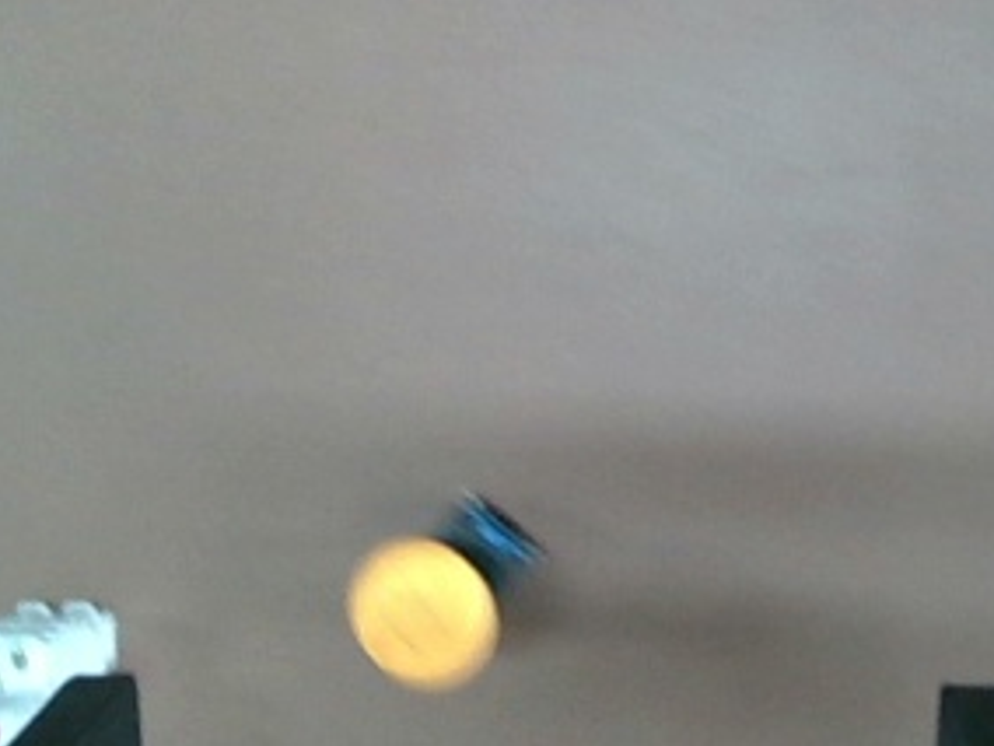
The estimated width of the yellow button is 44 millimetres.
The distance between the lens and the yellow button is 379 millimetres.
